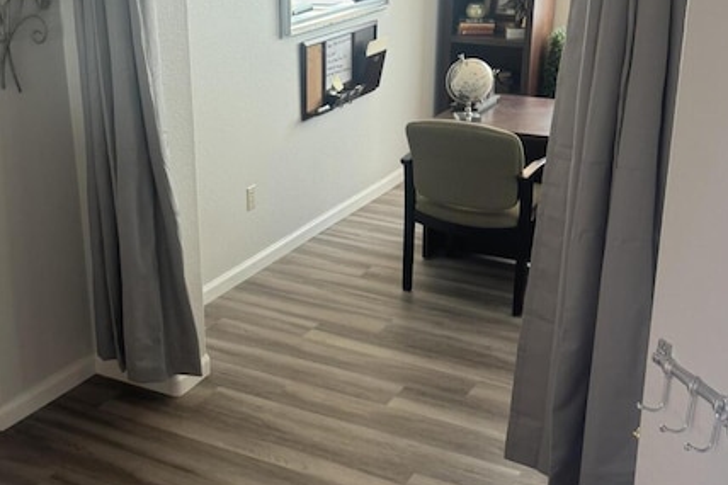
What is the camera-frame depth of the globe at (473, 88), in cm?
497.7
